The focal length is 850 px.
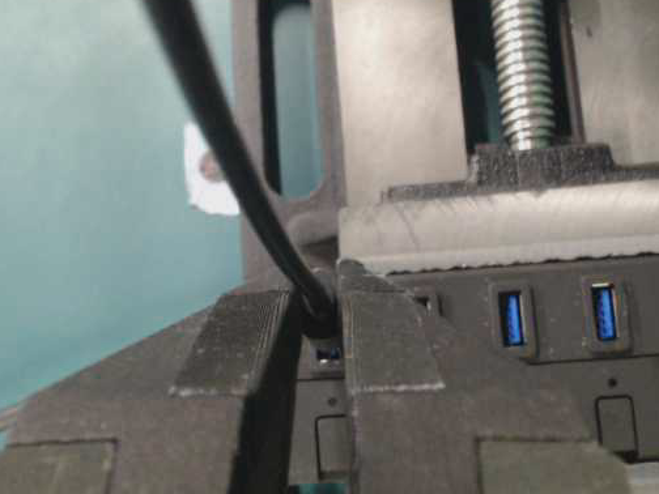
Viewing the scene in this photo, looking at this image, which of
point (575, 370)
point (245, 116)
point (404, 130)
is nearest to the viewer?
point (575, 370)

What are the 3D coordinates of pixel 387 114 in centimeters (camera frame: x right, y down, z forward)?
(1.6, -3.6, 23.1)

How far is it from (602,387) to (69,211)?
16.6 cm

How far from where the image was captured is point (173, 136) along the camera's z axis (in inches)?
10.46

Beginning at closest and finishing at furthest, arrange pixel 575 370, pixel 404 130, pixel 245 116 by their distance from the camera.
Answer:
pixel 575 370
pixel 404 130
pixel 245 116

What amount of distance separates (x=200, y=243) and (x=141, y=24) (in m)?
0.07

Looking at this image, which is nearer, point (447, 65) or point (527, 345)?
point (527, 345)

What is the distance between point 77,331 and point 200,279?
0.131 feet

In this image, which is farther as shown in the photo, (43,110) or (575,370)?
(43,110)

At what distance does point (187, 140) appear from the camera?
0.27 meters

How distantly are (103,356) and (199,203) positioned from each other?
5.4 cm

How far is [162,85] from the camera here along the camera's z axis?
269 millimetres

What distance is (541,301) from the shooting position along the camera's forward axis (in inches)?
7.53

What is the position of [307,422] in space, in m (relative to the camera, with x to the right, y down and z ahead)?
(-0.005, 0.039, 0.190)

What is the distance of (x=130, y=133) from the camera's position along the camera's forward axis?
0.27 meters

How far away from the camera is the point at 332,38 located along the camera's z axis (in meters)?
0.25

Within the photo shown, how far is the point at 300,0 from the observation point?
0.890 feet

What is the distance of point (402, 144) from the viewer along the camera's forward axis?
0.23m

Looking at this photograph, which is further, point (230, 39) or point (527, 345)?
point (230, 39)

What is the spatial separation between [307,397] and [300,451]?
0.039 feet

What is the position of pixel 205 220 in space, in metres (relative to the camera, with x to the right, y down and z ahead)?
(-0.038, -0.008, 0.260)

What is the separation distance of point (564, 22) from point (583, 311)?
0.295ft

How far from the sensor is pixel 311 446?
0.19m
